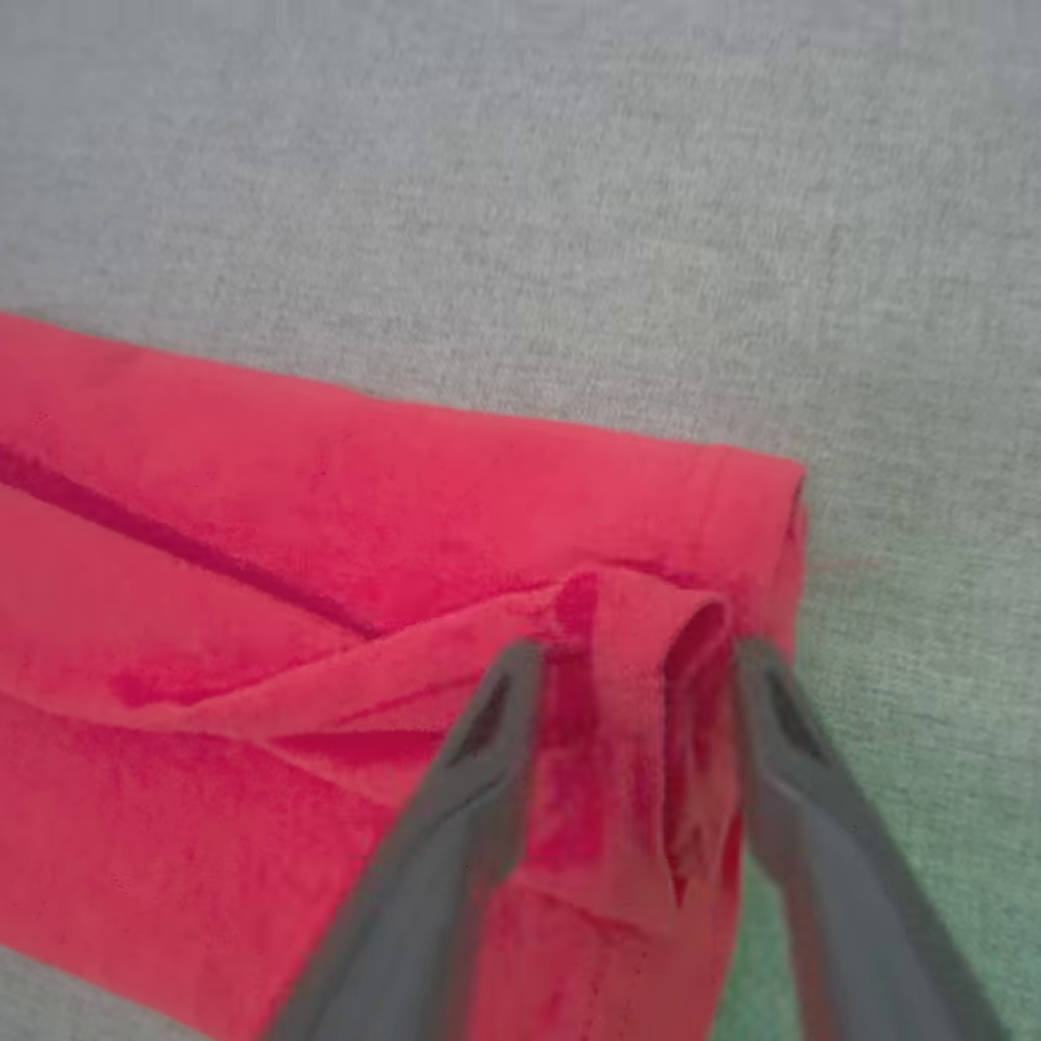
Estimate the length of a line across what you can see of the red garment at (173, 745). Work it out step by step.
True size ≈ 12.5 cm
Endpoints: (125, 995), (247, 370)
Size in pixels = √((247 - 125)² + (995 - 370)²) = 637 px
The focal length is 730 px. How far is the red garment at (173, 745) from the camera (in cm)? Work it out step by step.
Depth = focal length · true size / size in pixels = 730 · 12.5 / 637 = 14.3 cm
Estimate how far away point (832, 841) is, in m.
0.07
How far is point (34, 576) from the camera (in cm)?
14.4
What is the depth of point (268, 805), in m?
0.14
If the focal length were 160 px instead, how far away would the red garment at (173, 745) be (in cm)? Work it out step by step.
Depth = focal length · true size / size in pixels = 160 · 12.5 / 637 = 3.1 cm
